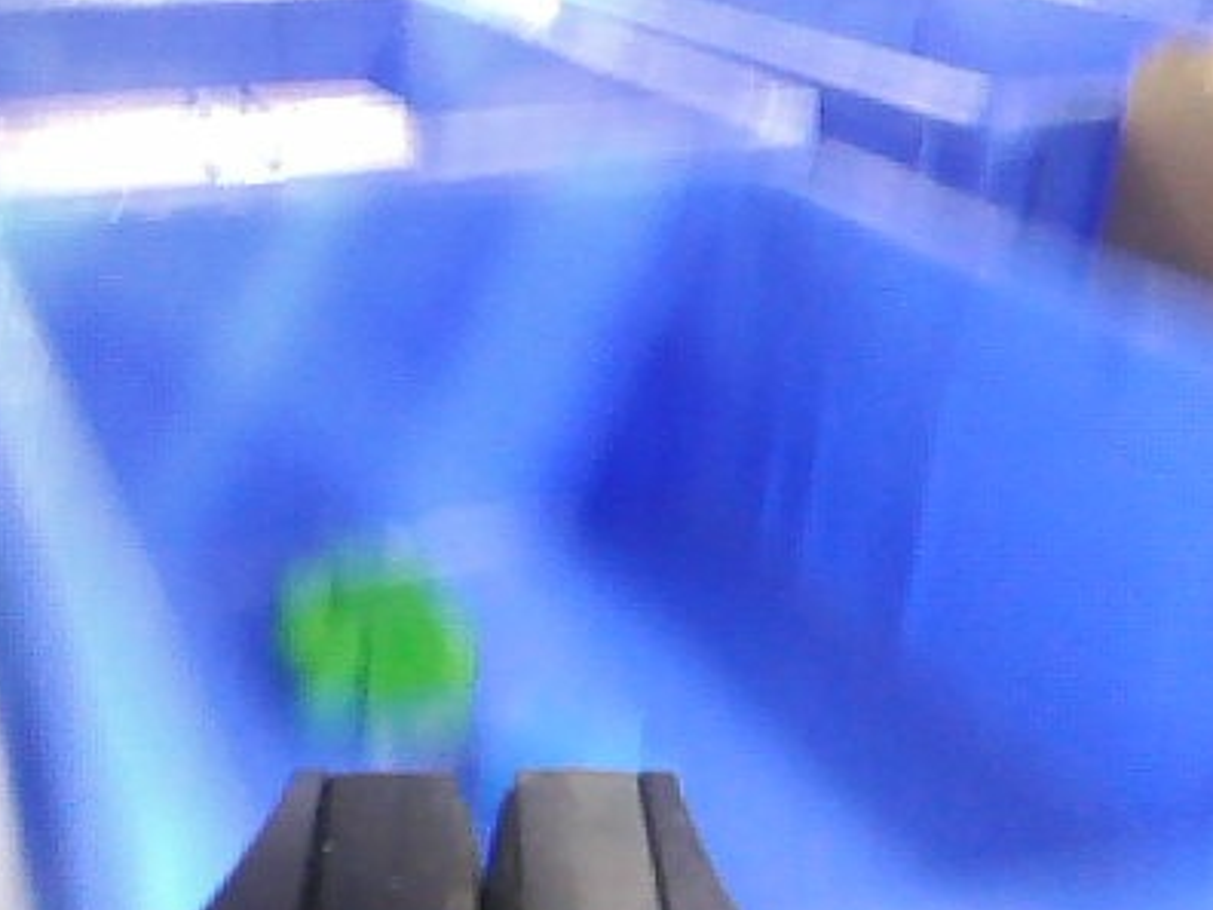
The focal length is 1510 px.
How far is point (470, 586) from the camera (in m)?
0.599
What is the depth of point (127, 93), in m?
0.906
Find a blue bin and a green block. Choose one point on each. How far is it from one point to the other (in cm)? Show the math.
Blue bin: at (951, 540), depth ≈ 52.2 cm
Green block: at (375, 641), depth ≈ 51.1 cm
Difference across the image ≈ 20.1 cm
Depth difference = 52.2 - 51.1 = 1.1 cm
Distance = sqrt(difference across the image^2 + depth difference^2) = sqrt(20.1^2 + 1.1^2) = 20.1 cm
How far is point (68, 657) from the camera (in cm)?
28.9
